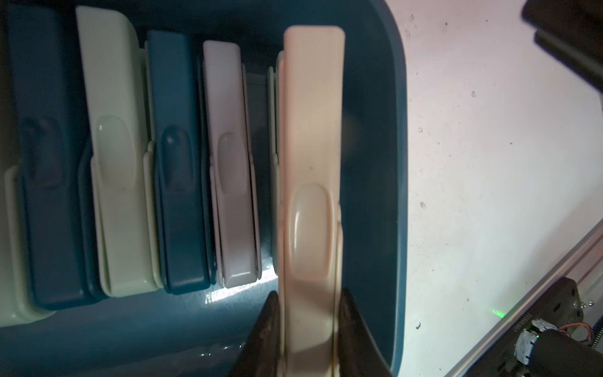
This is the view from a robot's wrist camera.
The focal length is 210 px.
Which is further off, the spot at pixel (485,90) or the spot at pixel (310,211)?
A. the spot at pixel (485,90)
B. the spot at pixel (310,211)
A.
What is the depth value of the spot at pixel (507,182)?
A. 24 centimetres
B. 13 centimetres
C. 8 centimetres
A.
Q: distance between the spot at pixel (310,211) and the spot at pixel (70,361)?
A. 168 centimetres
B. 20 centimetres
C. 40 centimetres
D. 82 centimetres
B.
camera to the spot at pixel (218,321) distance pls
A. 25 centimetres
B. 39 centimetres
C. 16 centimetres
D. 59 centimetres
C.
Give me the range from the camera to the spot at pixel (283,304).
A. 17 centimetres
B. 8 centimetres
B.
